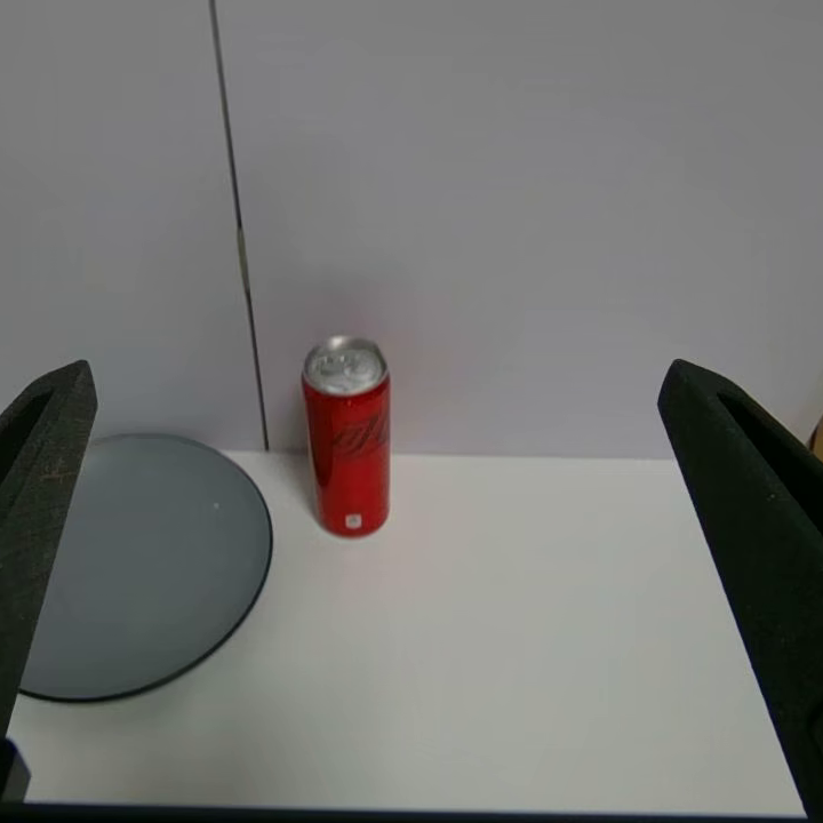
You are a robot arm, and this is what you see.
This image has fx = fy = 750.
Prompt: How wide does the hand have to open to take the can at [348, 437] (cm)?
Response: Best guess: 5.5 cm.

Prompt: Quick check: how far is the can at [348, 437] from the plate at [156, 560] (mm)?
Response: Best guess: 180 mm.

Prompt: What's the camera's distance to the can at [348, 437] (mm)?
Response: It's roughly 482 mm from the lens.

